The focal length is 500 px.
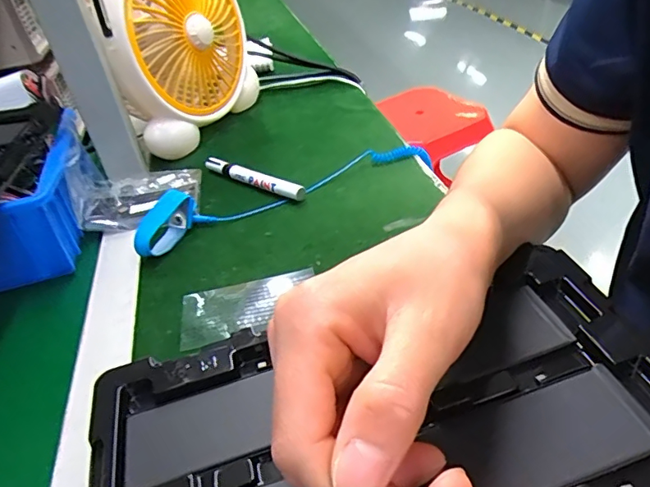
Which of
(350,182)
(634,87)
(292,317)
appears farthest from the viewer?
(350,182)

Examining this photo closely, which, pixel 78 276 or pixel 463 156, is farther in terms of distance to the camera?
pixel 463 156

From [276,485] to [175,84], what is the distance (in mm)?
510

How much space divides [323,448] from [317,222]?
1.091 ft

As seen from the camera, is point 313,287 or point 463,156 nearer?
point 313,287

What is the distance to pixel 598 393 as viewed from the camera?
23.2cm

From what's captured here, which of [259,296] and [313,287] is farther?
[259,296]

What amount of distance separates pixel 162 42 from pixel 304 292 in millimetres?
480

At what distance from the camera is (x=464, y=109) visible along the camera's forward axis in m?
1.275

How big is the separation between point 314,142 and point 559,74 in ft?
1.073

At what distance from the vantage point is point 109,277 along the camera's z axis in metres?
0.444

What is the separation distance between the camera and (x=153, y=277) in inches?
17.16

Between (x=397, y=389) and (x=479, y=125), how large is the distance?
1210 millimetres

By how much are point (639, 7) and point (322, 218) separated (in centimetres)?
29.5

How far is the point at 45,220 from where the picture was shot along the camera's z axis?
42.3cm

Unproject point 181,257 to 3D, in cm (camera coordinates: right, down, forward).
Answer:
(-12.9, 1.2, 45.7)

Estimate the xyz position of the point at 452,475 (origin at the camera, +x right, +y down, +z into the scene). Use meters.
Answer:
(0.036, 0.066, 0.143)

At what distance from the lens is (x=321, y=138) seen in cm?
60.6

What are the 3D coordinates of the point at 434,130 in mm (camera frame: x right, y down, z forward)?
(276, -283, 1255)

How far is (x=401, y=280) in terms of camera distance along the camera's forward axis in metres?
0.173

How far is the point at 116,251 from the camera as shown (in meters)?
0.471

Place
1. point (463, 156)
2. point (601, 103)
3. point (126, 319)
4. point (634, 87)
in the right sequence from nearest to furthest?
point (634, 87) < point (601, 103) < point (126, 319) < point (463, 156)

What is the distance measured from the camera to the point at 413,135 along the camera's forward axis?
124.8 cm
